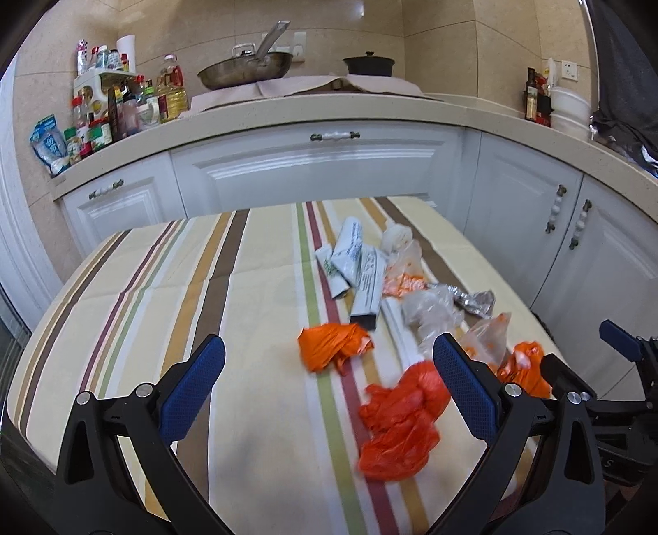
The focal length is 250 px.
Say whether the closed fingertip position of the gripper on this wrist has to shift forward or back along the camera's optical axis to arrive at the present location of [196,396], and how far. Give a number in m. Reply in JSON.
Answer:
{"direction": "back", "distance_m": 0.051}

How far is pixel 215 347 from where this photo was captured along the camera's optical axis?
102 millimetres

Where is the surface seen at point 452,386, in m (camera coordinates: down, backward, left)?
(0.050, -0.088, -0.051)

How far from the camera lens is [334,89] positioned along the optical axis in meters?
0.531

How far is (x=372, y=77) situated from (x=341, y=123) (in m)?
0.313

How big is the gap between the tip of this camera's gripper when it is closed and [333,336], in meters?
0.066

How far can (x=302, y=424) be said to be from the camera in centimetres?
16.7

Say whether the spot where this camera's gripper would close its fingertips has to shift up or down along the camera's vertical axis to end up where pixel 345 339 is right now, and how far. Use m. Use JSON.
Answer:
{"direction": "down", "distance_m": 0.024}

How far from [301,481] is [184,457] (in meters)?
0.096

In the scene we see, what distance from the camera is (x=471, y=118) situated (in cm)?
54.8

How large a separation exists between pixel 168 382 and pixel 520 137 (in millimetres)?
703

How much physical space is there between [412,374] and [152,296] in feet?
1.083

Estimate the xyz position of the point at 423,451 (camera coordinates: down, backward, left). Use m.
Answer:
(0.115, -0.118, -0.057)

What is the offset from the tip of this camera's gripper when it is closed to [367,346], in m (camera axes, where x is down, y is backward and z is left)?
(0.029, -0.062, -0.029)

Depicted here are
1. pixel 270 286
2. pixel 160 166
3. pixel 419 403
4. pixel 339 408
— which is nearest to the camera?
pixel 419 403

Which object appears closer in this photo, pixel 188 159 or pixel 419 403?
pixel 419 403

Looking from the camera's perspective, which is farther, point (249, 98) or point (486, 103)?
point (486, 103)

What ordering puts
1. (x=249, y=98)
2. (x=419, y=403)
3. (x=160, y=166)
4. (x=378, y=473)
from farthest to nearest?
(x=249, y=98) > (x=160, y=166) > (x=419, y=403) > (x=378, y=473)

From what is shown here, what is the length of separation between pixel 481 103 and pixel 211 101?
0.843 meters

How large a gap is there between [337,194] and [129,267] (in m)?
0.510

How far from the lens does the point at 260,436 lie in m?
0.157

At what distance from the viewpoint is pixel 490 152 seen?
0.553 meters

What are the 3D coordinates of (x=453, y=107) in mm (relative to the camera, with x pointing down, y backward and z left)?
(-435, -538, -339)

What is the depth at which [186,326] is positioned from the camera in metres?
0.248

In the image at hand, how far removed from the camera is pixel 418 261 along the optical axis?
28.1 centimetres

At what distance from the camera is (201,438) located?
5.89 inches

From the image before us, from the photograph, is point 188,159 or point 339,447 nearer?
point 339,447
